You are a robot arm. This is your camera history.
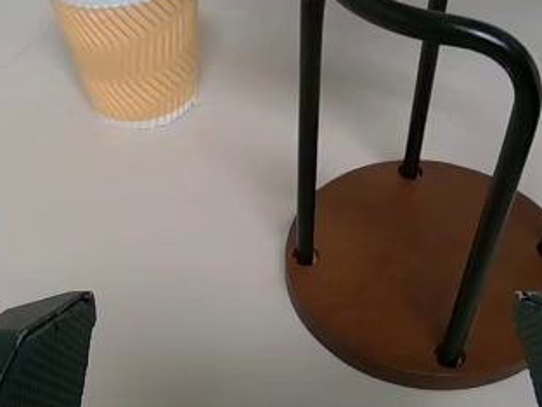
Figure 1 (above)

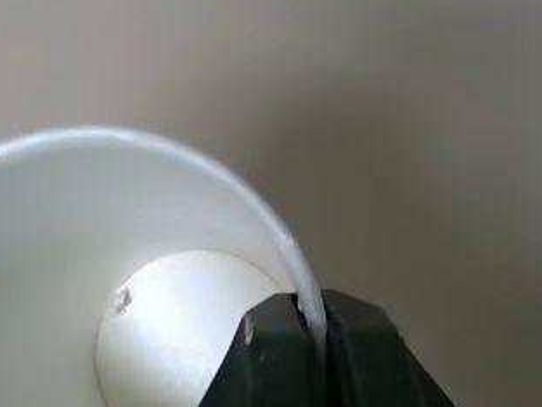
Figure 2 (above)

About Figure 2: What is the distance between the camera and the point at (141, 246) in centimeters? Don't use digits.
Fourteen centimetres

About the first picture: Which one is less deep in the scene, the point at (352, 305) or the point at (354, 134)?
The point at (352, 305)

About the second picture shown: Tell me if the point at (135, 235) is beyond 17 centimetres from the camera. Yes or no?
No

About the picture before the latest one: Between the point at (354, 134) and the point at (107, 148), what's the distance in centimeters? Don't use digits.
Eleven centimetres

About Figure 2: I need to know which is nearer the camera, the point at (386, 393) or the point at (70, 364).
The point at (386, 393)

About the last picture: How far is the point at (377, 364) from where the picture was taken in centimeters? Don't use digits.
Seven centimetres

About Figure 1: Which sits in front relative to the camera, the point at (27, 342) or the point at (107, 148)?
The point at (27, 342)

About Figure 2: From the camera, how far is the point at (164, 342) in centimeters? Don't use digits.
Fifteen centimetres

